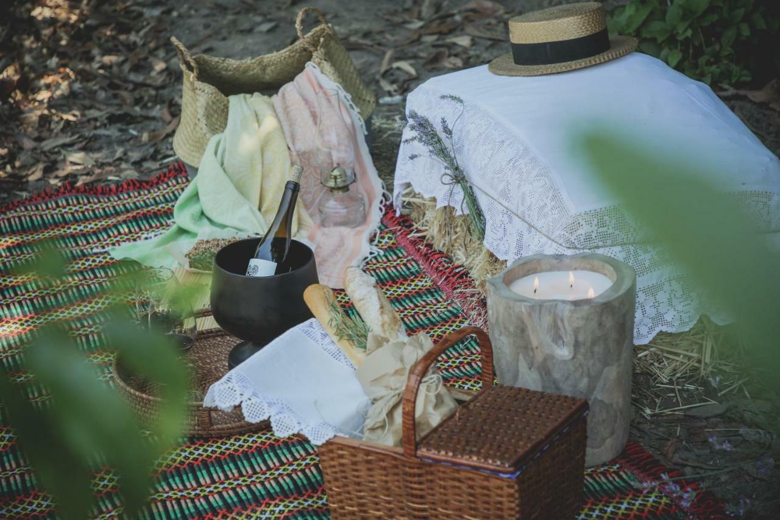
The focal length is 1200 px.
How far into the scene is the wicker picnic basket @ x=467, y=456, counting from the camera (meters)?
Looks like 1.67 m.
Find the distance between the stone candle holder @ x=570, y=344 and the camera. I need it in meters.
Roughly 1.86 m.
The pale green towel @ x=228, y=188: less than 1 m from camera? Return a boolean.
false
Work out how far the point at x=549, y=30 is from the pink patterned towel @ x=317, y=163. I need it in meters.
approx 0.71 m
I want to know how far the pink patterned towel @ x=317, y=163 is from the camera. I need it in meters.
2.90 m or so.
